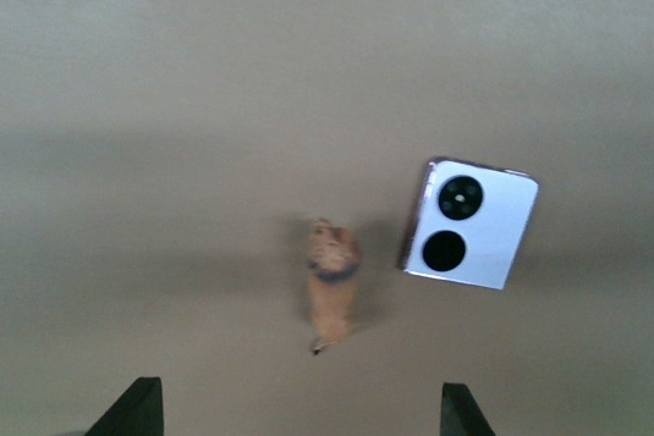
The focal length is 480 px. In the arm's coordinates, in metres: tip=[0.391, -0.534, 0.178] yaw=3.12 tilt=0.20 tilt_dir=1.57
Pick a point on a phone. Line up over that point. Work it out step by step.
Phone: at (472, 225)
Going straight down, the gripper lands at: (313, 277)
Offset right in the image: about 0.107 m
Offset up in the image: about 0.017 m
Image right, in the arm's axes = (cos(yaw), sin(yaw)) = (cos(3.12), sin(3.12)) = (-1.000, 0.022)
Image up, in the arm's axes = (-sin(yaw), cos(yaw)) = (-0.022, -1.000)
Move = offset right * image right + offset up * image up = 0.107 * (-1.000, 0.022) + 0.017 * (-0.022, -1.000) = (-0.107, -0.015) m
Goal = tip + move = (0.391, -0.534) + (-0.107, -0.015) = (0.284, -0.549) m
Length of the move = sqrt((-0.107)^2 + (-0.015)^2) = 0.108 m
Lined up to begin with (within 0.02 m)? 0.108 >= 0.02, so no
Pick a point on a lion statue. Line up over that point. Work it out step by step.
Lion statue: at (331, 282)
Going straight down, the gripper lands at: (313, 277)
Offset right in the image: about 0.011 m
Offset up in the image: about -0.004 m
Image right, in the arm's axes = (cos(yaw), sin(yaw)) = (cos(3.12), sin(3.12)) = (-1.000, 0.022)
Image up, in the arm's axes = (-sin(yaw), cos(yaw)) = (-0.022, -1.000)
Move = offset right * image right + offset up * image up = 0.011 * (-1.000, 0.022) + (-0.004) * (-0.022, -1.000) = (-0.011, 0.004) m
Goal = tip + move = (0.391, -0.534) + (-0.011, 0.004) = (0.380, -0.530) m
Length of the move = sqrt((-0.011)^2 + 0.004^2) = 0.012 m
Lined up to begin with (within 0.02 m)? 0.012 < 0.02, so yes
